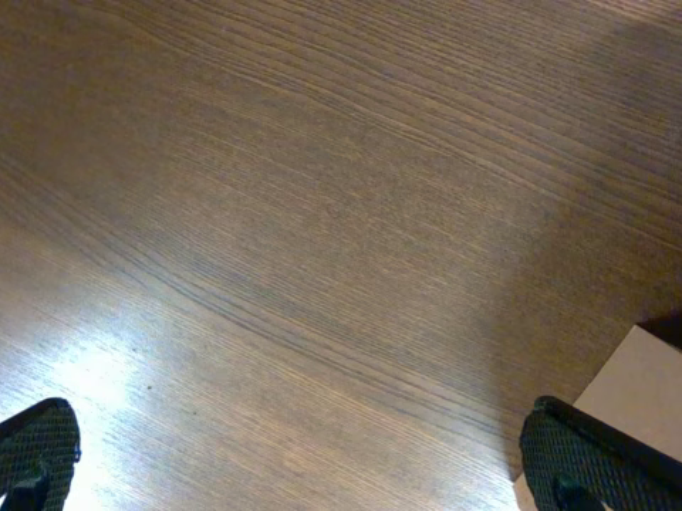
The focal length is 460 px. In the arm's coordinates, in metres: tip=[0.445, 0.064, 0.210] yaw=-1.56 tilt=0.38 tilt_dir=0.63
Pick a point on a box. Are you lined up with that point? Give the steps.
Box: at (658, 395)
Where the gripper would land: (381, 260)
Offset right in the picture ≈ 0.143 m
Offset up in the picture ≈ -0.053 m
Picture right, in the arm's axes = (cos(yaw), sin(yaw)) = (cos(-1.56), sin(-1.56)) = (0.011, -1.000)
Picture up, in the arm's axes = (-sin(yaw), cos(yaw)) = (1.000, 0.011)
Move = offset right * picture right + offset up * picture up = 0.143 * (0.011, -1.000) + (-0.053) * (1.000, 0.011) = (-0.051, -0.144) m
Target = tip + move = (0.445, 0.064) + (-0.051, -0.144) = (0.394, -0.080) m
Distance to move = sqrt((-0.051)^2 + (-0.144)^2) = 0.153 m
Lined up (within 0.02 m)? 0.153 >= 0.02, so no
